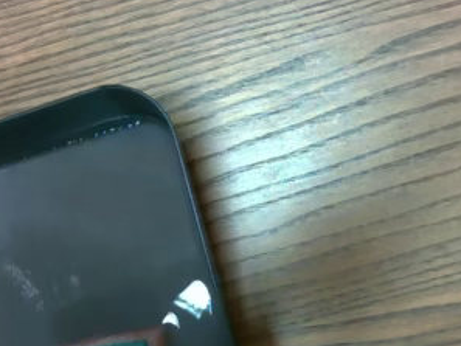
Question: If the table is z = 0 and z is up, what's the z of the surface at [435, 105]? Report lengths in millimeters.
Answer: about 0 millimetres

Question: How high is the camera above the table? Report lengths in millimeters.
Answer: about 231 millimetres

